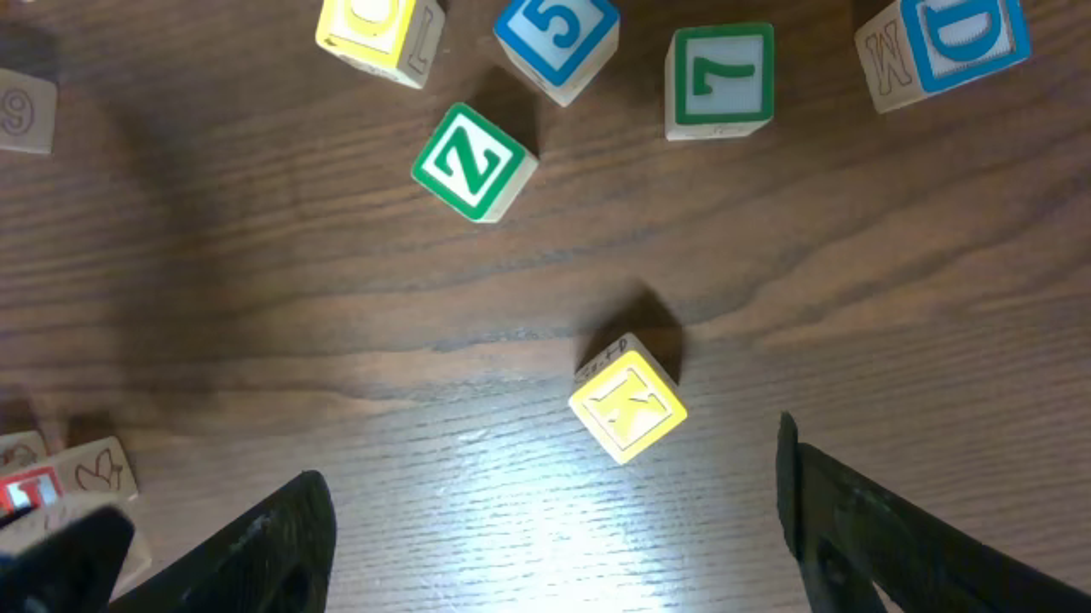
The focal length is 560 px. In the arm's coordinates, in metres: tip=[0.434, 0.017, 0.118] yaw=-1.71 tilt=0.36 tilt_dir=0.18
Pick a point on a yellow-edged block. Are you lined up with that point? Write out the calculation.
Yellow-edged block: pixel (626, 406)
Where the gripper would land: (575, 375)
Gap right in the picture ≈ 0.017 m
Gap up in the picture ≈ -0.009 m
Picture right, in the arm's axes = (cos(yaw), sin(yaw)) = (cos(-1.71), sin(-1.71)) = (-0.139, -0.990)
Picture up, in the arm's axes = (-sin(yaw), cos(yaw)) = (0.990, -0.139)
Move = gap right * picture right + gap up * picture up = 0.017 * (-0.139, -0.990) + (-0.009) * (0.990, -0.139) = (-0.011, -0.016) m
New position = tip + move = (0.434, 0.017) + (-0.011, -0.016) = (0.423, 0.001) m
Length of the move = sqrt((-0.011)^2 + (-0.016)^2) = 0.019 m
Lined up (within 0.02 m)? 0.019 < 0.02, so yes
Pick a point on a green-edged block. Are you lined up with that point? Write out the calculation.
Green-edged block: pixel (474, 167)
Where the gripper would land: (575, 375)
Gap right in the picture ≈ -0.033 m
Gap up in the picture ≈ 0.071 m
Picture right, in the arm's axes = (cos(yaw), sin(yaw)) = (cos(-1.71), sin(-1.71)) = (-0.139, -0.990)
Picture up, in the arm's axes = (-sin(yaw), cos(yaw)) = (0.990, -0.139)
Move = gap right * picture right + gap up * picture up = -0.033 * (-0.139, -0.990) + 0.071 * (0.990, -0.139) = (0.075, 0.023) m
New position = tip + move = (0.434, 0.017) + (0.075, 0.023) = (0.509, 0.040) m
Length of the move = sqrt(0.075^2 + 0.023^2) = 0.078 m
Lined up (within 0.02 m)? 0.078 >= 0.02, so no
